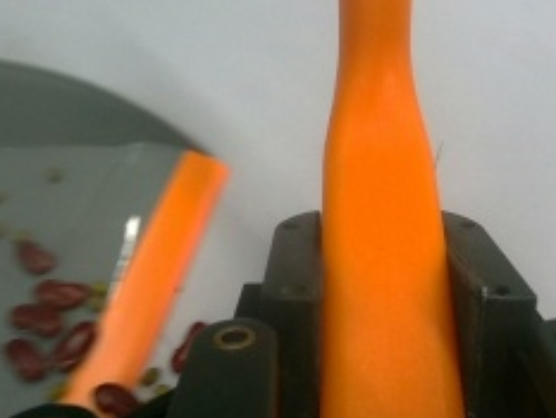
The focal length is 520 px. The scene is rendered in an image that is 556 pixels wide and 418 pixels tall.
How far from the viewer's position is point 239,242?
183mm

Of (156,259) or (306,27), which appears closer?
(156,259)

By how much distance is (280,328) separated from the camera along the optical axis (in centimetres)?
7.7

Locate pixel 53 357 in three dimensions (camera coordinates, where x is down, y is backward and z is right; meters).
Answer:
(0.045, -0.164, -0.068)

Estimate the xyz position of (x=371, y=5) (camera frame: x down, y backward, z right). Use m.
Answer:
(-0.041, -0.105, 0.019)

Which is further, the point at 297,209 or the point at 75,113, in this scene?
the point at 75,113

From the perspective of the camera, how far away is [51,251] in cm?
18.4

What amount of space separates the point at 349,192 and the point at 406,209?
0.011 meters

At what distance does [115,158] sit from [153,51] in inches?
2.35

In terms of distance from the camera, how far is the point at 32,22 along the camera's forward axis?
0.248 metres

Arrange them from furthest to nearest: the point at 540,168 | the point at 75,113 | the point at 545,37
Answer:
the point at 545,37 → the point at 75,113 → the point at 540,168

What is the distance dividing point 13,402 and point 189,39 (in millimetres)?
161

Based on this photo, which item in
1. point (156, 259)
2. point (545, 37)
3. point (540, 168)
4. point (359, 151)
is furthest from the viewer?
point (545, 37)

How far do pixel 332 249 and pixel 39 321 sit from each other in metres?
0.120

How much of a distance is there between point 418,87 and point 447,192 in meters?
0.055

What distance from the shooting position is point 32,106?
22.0 cm

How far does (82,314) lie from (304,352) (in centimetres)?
11.6

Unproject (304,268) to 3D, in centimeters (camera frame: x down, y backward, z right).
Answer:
(1.0, -8.5, 0.4)

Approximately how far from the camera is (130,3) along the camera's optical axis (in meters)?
0.254

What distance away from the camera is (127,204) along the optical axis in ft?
0.634

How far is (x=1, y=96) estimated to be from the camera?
22.3 centimetres

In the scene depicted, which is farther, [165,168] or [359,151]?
[165,168]

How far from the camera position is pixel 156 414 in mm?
69
